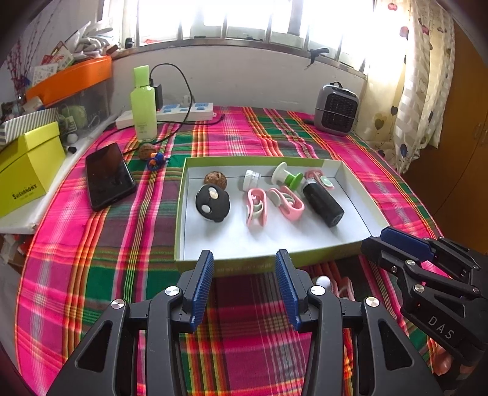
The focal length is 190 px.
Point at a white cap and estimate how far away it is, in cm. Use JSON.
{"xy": [252, 180], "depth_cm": 22.8}
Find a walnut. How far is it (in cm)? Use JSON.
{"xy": [214, 177], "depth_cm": 22.1}
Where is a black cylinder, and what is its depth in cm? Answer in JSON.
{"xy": [323, 204], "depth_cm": 21.2}
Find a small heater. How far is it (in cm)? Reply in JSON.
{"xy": [337, 110], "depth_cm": 39.3}
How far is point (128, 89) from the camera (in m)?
0.442
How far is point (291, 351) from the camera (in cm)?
12.1
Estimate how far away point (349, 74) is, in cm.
51.0
